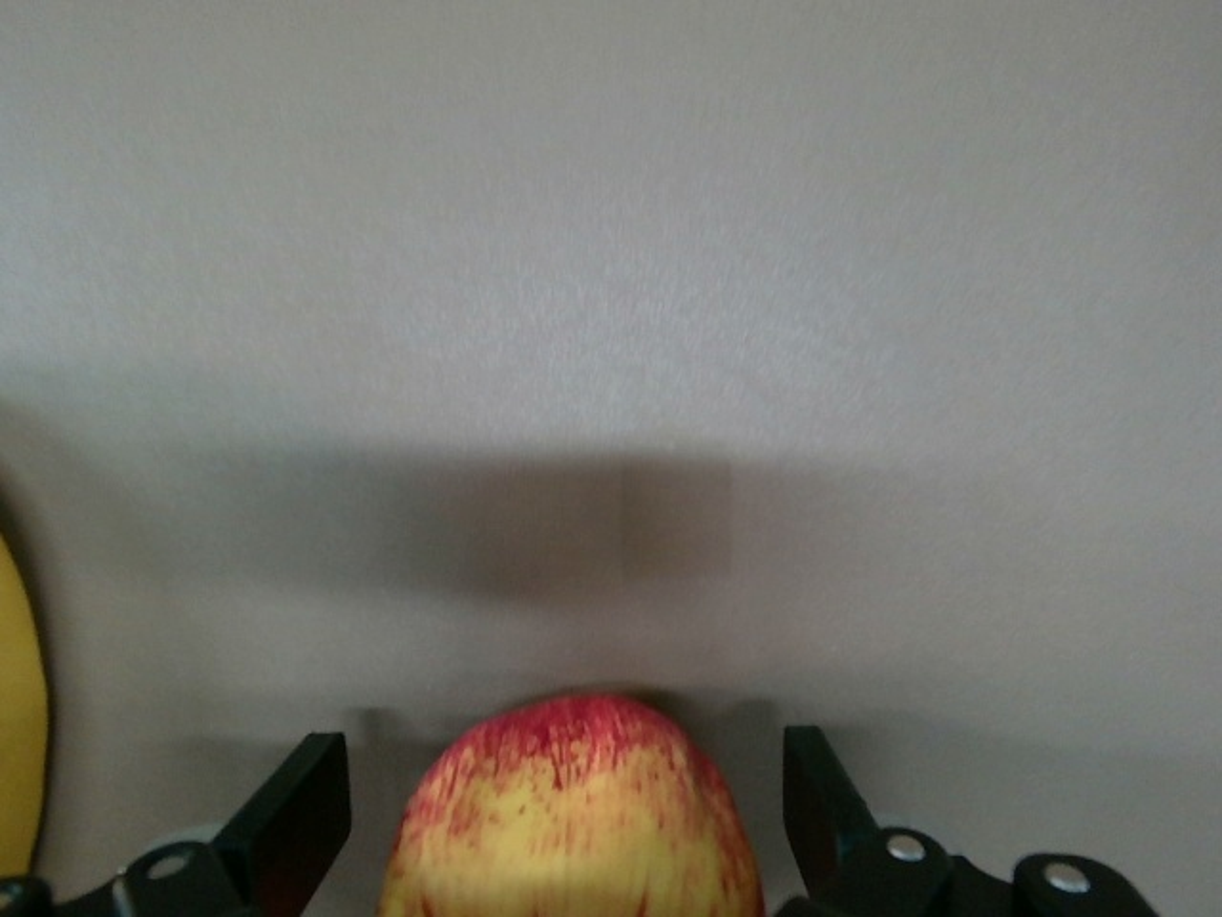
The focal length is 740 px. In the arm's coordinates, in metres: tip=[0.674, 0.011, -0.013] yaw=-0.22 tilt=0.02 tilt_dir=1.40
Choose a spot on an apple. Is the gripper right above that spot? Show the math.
Apple: pixel (575, 812)
Spot straight below the gripper: (570, 746)
Error right in the picture ≈ 0.004 m
Error up in the picture ≈ 0.008 m, after correcting for the viewing angle (in raw pixels, the point is below the landing spot)
Picture right, in the arm's axes = (cos(yaw), sin(yaw)) = (cos(-0.22), sin(-0.22)) = (0.976, -0.218)
Picture up, in the arm's axes = (-sin(yaw), cos(yaw)) = (0.218, 0.976)
Move = error right × picture right + error up × picture up = 0.004 × (0.976, -0.218) + 0.008 × (0.218, 0.976) = (0.006, 0.007) m
Target = tip + move = (0.674, 0.011) + (0.006, 0.007) = (0.680, 0.018) m
Length of the move = √(0.006² + 0.007²) = 0.009 m
Lined up (within 0.02 m)? 0.009 < 0.02, so yes
